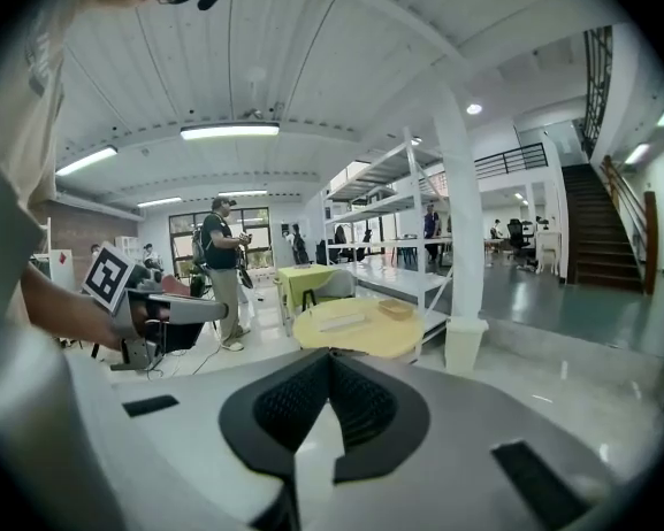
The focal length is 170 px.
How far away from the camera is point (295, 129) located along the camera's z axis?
206.3cm

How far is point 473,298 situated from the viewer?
4.492ft

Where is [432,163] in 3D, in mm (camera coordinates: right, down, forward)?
(1111, -1114, 1592)

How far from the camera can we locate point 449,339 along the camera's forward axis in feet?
3.84

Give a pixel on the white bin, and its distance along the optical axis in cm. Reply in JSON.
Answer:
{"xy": [464, 344], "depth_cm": 110.0}

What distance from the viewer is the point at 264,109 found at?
167.7cm

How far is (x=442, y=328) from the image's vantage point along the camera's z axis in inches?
62.96

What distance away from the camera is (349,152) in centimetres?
294.2

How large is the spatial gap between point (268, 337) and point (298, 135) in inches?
111.57

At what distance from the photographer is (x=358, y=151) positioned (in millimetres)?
2740

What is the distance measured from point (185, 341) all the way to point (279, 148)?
3482 mm

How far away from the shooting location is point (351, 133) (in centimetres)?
241.1

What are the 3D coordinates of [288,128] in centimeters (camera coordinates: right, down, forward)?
(-61.8, -195.4, 202.5)

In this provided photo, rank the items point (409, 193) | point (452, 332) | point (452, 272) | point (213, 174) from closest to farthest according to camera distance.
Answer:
point (452, 332), point (409, 193), point (452, 272), point (213, 174)

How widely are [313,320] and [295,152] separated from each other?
3.34 m

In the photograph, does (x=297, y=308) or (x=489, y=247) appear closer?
(x=297, y=308)

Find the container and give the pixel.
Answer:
[395,308]

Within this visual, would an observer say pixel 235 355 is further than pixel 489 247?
No

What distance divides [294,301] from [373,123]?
2.74 meters
